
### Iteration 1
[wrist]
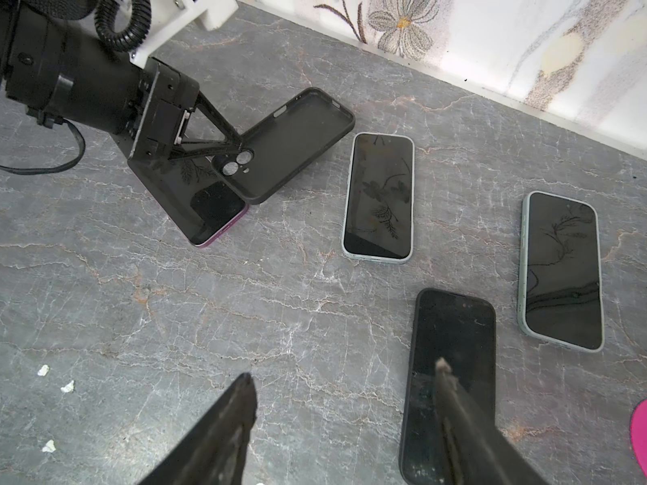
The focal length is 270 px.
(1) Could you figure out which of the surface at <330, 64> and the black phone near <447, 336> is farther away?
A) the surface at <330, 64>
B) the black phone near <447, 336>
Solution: A)
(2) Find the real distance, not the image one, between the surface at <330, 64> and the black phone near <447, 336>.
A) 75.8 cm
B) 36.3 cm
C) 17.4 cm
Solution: B)

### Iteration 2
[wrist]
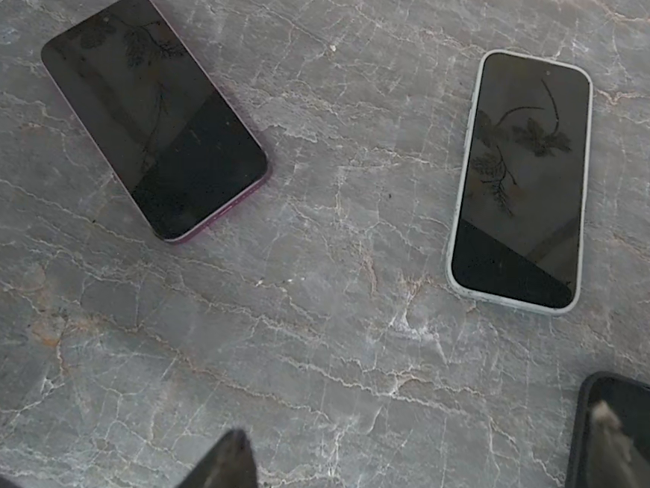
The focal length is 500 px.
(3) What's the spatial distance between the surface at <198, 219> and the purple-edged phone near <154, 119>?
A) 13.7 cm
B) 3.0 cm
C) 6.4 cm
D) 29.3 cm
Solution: C)
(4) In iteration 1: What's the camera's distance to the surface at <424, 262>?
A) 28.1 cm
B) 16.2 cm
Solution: A)
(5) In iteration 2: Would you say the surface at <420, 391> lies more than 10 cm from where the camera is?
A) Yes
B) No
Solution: A)
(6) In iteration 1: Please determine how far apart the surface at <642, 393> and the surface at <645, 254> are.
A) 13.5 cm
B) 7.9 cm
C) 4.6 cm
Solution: A)
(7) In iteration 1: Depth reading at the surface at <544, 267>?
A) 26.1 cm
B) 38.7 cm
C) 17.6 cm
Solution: A)
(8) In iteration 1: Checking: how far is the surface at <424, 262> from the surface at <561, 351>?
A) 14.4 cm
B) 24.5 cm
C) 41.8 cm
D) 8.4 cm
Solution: A)
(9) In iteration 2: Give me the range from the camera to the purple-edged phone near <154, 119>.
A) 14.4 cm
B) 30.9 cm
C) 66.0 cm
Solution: B)
